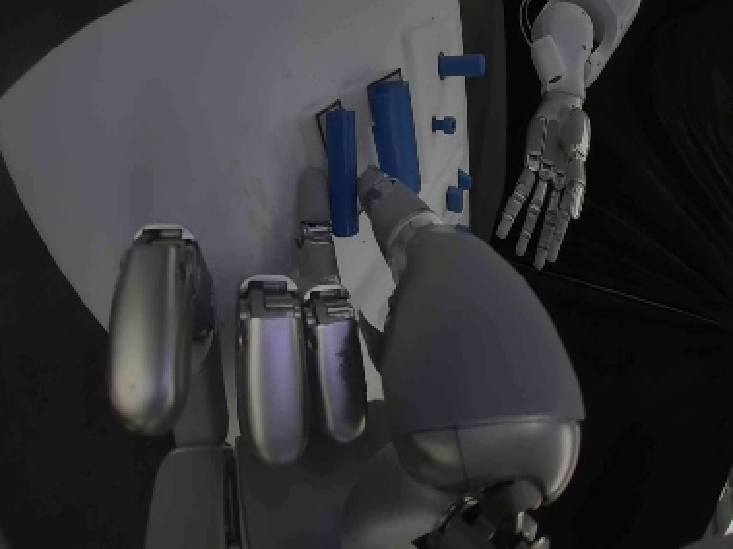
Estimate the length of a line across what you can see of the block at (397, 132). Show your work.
True size ≈ 2.4 cm
Endpoints: (374, 135), (413, 131)
Size in the image = √((413 − 374)² + (135 − 131)²) = 39 px
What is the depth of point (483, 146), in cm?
41.8
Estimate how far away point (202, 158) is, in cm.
9.3
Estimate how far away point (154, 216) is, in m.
0.081
